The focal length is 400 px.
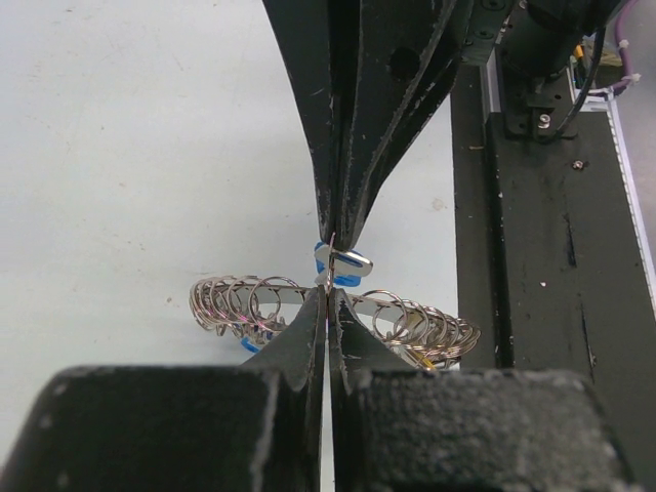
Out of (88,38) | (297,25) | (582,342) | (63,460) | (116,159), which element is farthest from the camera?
(88,38)

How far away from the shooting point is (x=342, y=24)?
3.96 inches

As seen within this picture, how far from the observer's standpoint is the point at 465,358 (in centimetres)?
33.0

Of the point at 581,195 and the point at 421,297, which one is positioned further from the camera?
the point at 581,195

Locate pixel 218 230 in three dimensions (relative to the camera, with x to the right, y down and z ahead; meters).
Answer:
(-0.105, -0.018, 0.372)

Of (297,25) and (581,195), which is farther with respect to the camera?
(581,195)

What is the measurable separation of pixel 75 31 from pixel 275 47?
24.2 centimetres

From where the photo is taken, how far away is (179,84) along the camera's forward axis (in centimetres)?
43.9

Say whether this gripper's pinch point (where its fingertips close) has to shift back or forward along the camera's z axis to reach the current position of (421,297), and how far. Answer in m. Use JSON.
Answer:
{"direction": "forward", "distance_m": 0.196}

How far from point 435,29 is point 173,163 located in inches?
14.21

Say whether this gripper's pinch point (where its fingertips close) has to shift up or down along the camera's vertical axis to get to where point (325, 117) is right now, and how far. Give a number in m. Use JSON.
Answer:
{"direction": "up", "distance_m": 0.057}

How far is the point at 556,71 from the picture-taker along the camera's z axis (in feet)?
1.332

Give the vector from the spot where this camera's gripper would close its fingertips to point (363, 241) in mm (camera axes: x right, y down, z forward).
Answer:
(31, -25, 217)

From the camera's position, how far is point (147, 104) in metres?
0.429

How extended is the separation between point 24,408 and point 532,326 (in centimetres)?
41.6

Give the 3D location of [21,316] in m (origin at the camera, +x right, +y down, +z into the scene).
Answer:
(-0.268, 0.058, 0.342)

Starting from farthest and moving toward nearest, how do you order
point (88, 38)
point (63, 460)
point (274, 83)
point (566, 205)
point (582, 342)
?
point (88, 38) > point (274, 83) > point (566, 205) > point (582, 342) > point (63, 460)

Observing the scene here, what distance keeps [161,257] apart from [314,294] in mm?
269

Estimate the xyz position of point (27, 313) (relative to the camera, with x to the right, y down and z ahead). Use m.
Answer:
(-0.264, 0.055, 0.343)

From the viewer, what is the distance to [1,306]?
0.346 m

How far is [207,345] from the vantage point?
33.0cm

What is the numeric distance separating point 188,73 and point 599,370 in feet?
1.617

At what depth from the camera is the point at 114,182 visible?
392 mm

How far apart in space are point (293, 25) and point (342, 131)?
0.034 metres

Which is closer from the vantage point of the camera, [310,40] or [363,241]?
[310,40]

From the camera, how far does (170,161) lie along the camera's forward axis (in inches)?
15.79

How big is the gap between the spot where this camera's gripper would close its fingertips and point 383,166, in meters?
0.054
